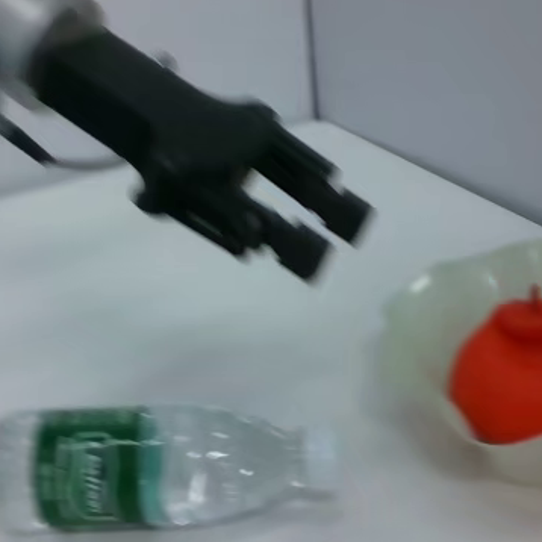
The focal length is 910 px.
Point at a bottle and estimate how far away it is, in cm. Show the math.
Position in the image: (141, 468)
Edge pixels: (151, 408), (156, 529)
Span in pixels = √((156 - 151)² + (529 - 408)²) = 121 px
True span ≈ 5.9 cm
Distance from the camera = focal length · true span / span in pixels = 910 · 5.9 / 121 = 44.4 cm
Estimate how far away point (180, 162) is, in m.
0.395
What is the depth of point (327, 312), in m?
0.645
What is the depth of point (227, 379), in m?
0.585
